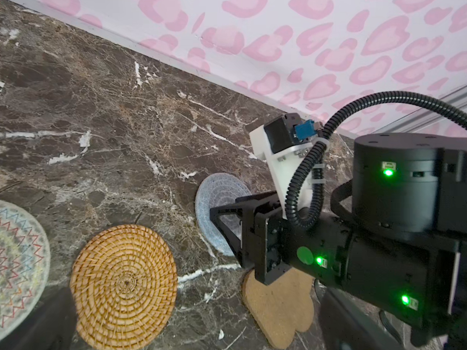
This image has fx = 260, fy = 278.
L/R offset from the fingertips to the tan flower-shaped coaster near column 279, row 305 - Right 11.1 cm.
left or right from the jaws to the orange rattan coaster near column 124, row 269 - Left.
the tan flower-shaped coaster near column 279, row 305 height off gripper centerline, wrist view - Down 21.9 cm.
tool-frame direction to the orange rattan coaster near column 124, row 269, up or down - Down.
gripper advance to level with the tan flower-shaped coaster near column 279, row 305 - 15.1 cm.
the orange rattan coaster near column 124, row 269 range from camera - 25.4 cm.
